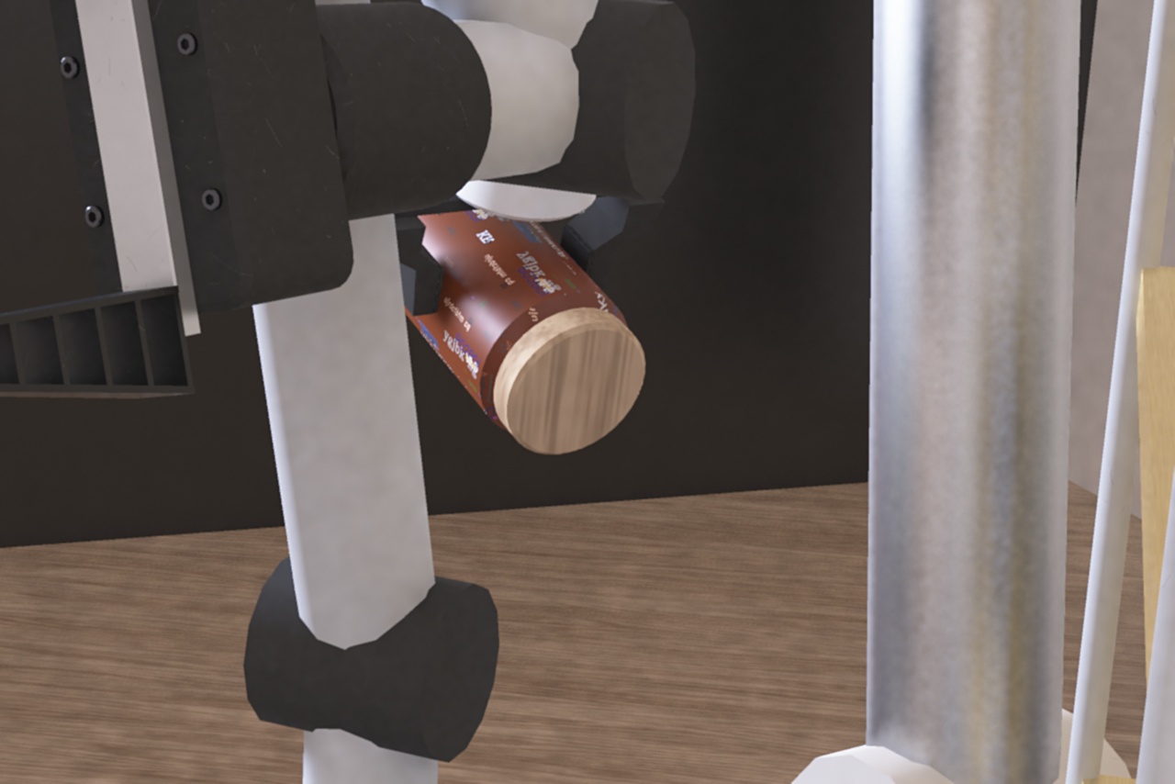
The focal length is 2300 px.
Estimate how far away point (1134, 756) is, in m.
3.295
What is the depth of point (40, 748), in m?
3.139
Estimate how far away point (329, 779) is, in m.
0.707
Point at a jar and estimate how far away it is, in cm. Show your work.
Location: (529, 332)
Edges: (454, 372), (580, 269)
Size in the image = sqrt((580 - 454)**2 + (372 - 269)**2) = 163 px
Real size ~ 6.5 cm
Distance = focal length * real size / size in the image = 2300 * 6.5 / 163 = 91.7 cm
